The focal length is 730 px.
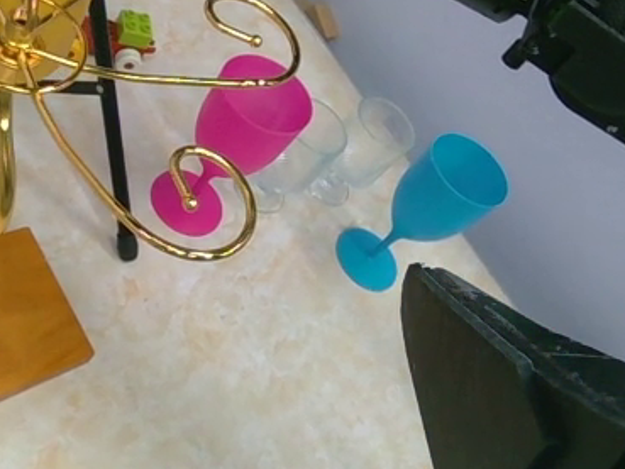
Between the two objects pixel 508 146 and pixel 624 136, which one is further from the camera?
pixel 508 146

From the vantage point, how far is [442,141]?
0.698 metres

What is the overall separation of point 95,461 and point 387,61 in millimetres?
662

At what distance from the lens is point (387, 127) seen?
29.45 inches

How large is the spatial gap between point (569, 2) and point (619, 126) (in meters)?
0.065

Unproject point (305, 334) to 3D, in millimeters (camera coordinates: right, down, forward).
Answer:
(-9, 93, 699)

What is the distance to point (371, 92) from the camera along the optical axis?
1023 millimetres

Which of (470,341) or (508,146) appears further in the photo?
(508,146)

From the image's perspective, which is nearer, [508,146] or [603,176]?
[603,176]

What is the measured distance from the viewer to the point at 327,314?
0.727 meters

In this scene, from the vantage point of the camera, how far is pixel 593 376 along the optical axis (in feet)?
0.316

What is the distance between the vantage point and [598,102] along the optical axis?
0.328 m

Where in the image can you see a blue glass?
(429, 204)

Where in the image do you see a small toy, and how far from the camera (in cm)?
(129, 38), 72.0 cm

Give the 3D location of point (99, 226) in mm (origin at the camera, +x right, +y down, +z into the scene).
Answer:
(-190, -7, 633)

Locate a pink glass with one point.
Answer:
(241, 129)

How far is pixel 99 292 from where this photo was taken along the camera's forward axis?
0.601 m

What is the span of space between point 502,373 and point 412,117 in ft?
2.979

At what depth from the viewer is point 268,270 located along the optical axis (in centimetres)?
71.4

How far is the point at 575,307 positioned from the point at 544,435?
0.867 metres
